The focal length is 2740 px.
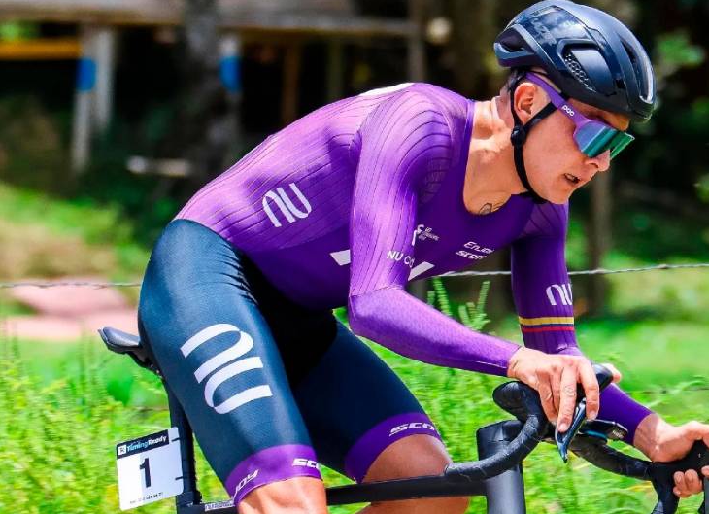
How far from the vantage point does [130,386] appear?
9.99 m

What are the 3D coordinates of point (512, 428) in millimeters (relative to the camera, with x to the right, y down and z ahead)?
(327, 354, 5683)

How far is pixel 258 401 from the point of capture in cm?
594

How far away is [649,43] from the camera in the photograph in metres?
40.7

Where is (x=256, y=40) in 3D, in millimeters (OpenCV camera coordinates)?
(-1403, -3113, 39437)

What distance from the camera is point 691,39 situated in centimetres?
4292

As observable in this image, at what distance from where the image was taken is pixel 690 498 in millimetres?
8366

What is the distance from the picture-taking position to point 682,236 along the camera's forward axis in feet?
118

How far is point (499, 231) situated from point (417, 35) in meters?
26.5

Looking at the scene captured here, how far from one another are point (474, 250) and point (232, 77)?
27382 mm

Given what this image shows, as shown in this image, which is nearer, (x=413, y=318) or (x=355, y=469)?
(x=413, y=318)

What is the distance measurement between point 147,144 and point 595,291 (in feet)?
24.9

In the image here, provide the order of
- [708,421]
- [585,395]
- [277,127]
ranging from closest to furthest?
1. [585,395]
2. [708,421]
3. [277,127]

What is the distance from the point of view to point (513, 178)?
245 inches

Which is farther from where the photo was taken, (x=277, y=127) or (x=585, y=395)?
(x=277, y=127)

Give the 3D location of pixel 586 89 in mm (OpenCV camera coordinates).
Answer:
(491, -354, 5819)

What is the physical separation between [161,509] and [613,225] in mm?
28729

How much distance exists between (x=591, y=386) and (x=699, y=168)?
1344 inches

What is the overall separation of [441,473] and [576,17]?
110cm

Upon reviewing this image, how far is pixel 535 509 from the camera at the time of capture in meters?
8.30

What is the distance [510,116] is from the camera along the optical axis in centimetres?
617

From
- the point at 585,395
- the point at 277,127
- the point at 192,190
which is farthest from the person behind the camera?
the point at 277,127

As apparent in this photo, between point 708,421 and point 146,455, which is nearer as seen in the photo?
point 146,455
